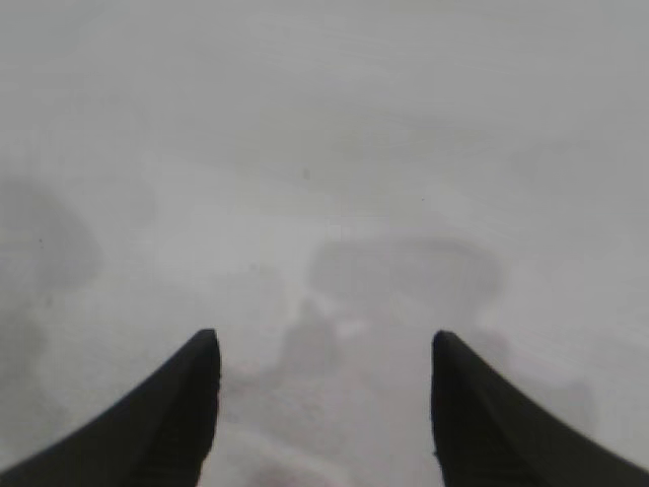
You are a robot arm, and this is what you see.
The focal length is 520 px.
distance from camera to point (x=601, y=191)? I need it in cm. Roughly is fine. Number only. 22
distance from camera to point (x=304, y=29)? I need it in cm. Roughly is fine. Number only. 25
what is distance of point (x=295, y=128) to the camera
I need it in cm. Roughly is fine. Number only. 24
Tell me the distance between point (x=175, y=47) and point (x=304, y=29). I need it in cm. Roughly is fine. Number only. 7
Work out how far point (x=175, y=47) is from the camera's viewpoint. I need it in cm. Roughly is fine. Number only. 26
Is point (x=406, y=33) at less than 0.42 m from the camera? Yes.
